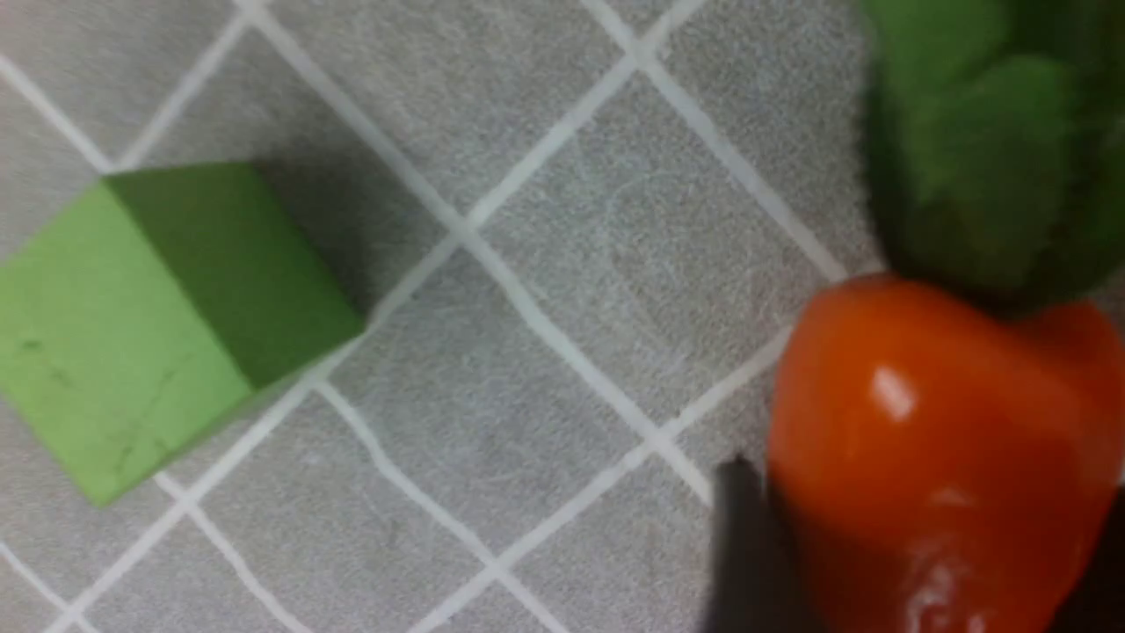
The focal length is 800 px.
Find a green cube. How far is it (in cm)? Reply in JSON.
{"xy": [159, 324], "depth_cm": 10.6}
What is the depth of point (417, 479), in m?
0.15
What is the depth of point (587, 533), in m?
0.15
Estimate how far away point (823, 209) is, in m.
0.12
